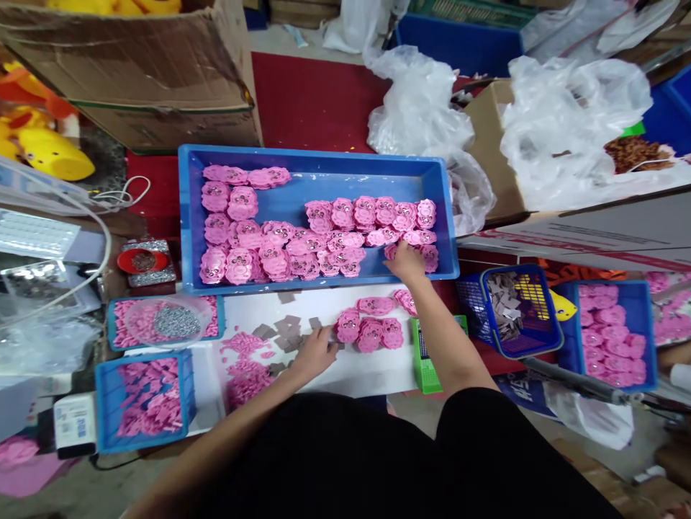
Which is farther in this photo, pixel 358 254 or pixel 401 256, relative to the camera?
pixel 358 254

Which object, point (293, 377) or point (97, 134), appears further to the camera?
point (97, 134)

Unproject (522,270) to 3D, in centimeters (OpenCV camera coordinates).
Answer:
(45.1, 3.8, 59.4)

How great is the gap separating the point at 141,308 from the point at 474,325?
2.553 ft

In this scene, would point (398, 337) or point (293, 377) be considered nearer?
point (293, 377)

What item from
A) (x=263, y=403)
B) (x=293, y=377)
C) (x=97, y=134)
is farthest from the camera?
(x=97, y=134)

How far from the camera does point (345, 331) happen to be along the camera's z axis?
0.561 metres

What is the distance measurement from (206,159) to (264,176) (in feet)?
0.414

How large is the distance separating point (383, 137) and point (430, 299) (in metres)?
0.555

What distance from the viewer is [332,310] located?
1.962 ft

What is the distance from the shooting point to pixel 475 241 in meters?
0.562

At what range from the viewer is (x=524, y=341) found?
589mm

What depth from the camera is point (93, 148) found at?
0.503m

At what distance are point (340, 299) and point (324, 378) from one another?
0.260 metres

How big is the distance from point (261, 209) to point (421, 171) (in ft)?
1.433

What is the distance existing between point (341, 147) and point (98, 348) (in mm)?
837

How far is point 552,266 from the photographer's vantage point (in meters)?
0.742

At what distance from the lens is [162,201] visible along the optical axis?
54.2cm

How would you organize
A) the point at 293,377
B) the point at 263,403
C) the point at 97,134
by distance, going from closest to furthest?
the point at 263,403, the point at 293,377, the point at 97,134

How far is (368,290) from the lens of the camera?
623 mm

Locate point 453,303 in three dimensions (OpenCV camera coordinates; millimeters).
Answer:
(312, 168, 672)

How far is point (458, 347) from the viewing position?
0.368 meters

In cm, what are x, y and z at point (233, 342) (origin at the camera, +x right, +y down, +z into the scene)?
(-26.2, 25.8, 54.3)
